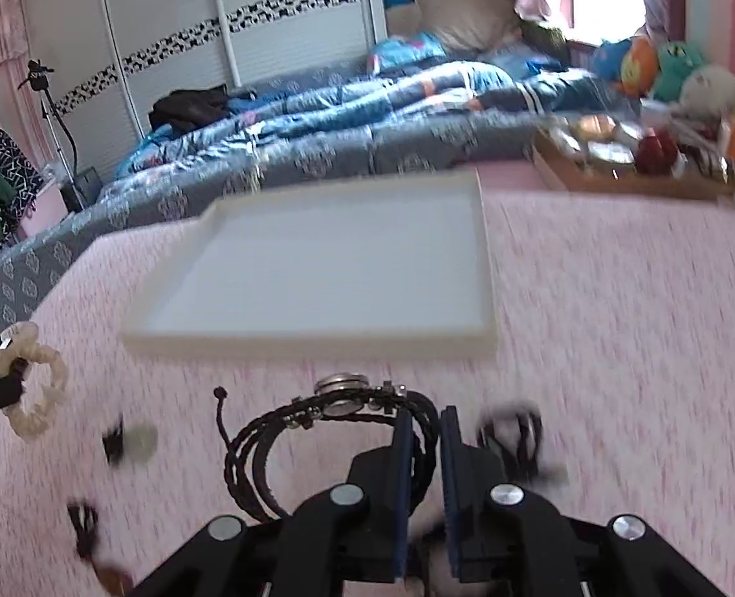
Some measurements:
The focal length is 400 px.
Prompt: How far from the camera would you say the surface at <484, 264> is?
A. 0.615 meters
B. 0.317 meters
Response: B

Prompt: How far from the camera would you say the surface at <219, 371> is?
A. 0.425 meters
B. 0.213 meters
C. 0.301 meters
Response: C

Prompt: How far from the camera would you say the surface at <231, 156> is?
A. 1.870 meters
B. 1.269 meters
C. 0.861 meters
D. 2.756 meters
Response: C

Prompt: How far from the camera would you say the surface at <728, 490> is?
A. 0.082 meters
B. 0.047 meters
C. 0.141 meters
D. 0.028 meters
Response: C

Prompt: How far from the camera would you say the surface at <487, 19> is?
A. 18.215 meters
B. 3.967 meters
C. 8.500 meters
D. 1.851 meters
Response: D

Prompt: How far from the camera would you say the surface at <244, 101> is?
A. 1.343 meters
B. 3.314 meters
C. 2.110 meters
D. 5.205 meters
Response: C

